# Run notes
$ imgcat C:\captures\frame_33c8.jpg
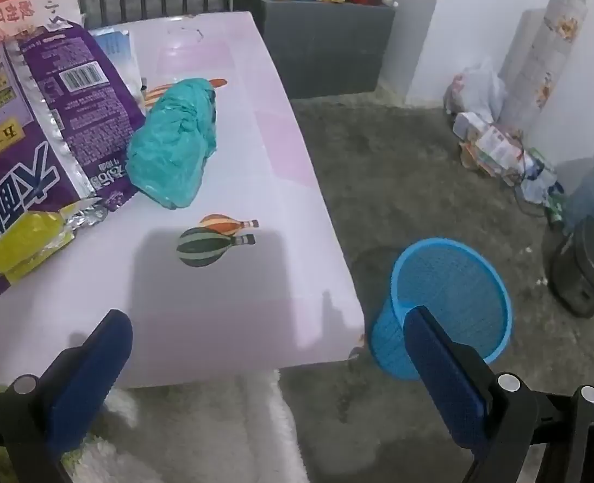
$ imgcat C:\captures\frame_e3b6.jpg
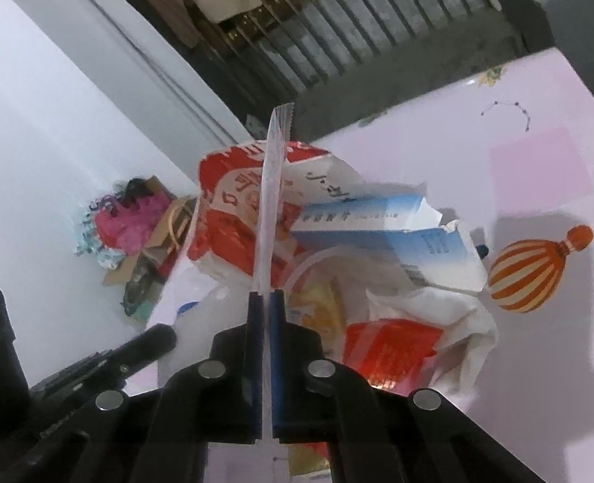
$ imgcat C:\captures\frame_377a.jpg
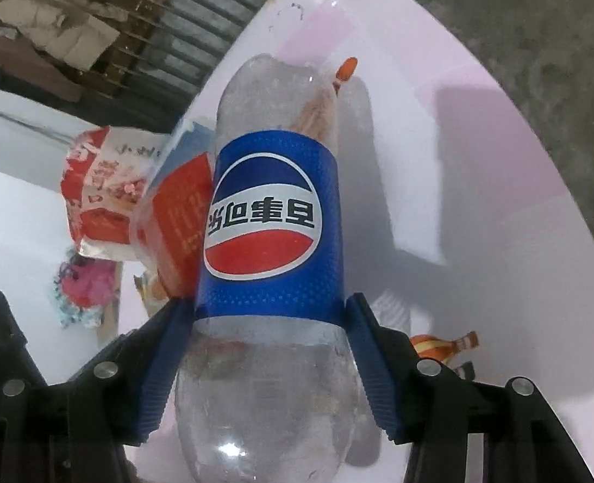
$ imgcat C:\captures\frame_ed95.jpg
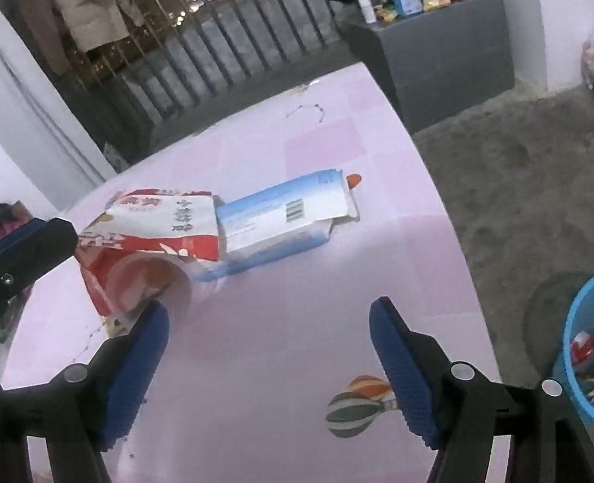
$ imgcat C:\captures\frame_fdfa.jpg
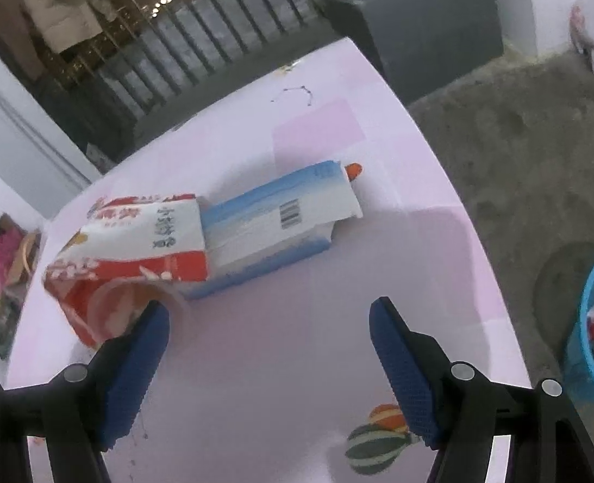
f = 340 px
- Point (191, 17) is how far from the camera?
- 177.5cm
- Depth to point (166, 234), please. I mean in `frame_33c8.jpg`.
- 21.3cm
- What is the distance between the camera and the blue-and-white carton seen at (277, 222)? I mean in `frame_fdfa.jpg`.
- 24.5cm
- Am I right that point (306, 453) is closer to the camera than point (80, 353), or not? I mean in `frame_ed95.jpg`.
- yes
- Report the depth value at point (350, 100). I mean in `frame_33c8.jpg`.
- 122.9cm
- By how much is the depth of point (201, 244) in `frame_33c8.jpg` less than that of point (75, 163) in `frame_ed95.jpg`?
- 104.2cm
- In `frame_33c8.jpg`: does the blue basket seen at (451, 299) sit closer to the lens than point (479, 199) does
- yes
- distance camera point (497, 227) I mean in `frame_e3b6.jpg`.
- 24.7cm
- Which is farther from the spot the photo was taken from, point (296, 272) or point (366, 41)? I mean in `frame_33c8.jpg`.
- point (366, 41)
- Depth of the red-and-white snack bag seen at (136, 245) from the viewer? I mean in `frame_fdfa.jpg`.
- 22.8cm
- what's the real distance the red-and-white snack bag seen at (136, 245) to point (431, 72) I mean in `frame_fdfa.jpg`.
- 105.9cm
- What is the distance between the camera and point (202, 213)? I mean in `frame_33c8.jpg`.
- 22.8cm
